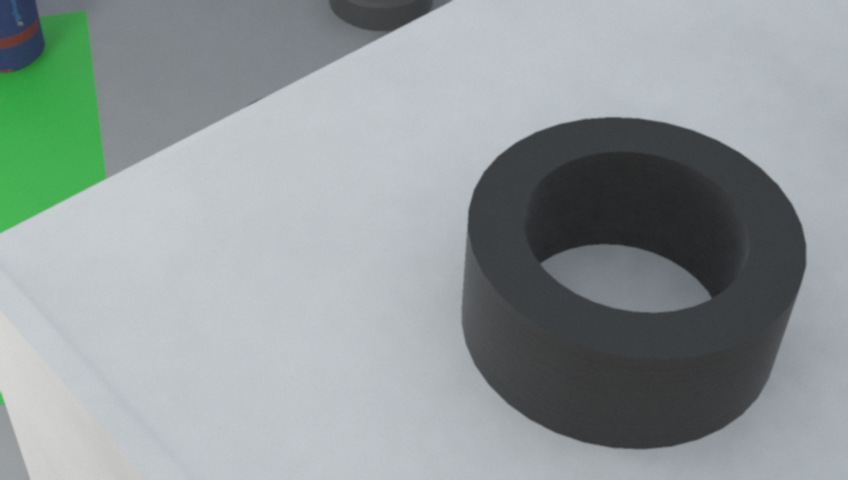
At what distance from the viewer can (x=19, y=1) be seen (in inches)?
47.86

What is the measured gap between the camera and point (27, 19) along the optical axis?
1235mm

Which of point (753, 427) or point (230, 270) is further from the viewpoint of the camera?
point (230, 270)

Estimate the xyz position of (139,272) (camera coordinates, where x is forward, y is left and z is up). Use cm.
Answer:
(49.2, 10.6, -1.2)

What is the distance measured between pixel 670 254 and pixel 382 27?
0.85 meters

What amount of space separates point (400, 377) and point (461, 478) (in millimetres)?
46

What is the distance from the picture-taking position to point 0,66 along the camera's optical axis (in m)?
1.25

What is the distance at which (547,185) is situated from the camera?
0.47 m

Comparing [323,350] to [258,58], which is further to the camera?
[258,58]

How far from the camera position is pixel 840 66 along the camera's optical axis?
0.59 m

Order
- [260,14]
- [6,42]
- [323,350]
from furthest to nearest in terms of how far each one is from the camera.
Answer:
[260,14]
[6,42]
[323,350]

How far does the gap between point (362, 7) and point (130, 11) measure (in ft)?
0.78

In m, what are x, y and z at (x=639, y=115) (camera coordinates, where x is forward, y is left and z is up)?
(0.561, -0.091, 0.053)

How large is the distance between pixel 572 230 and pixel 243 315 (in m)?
0.13

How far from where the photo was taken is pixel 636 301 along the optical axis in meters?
0.49

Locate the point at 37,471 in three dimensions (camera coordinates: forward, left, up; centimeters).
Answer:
(57.3, 16.7, -10.0)

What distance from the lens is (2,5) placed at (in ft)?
3.95

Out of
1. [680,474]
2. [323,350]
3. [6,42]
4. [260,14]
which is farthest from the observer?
[260,14]

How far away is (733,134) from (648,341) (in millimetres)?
172

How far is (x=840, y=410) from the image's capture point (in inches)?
17.94

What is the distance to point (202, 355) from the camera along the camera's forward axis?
46.5 centimetres

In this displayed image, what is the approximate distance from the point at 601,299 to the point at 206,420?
0.15 m
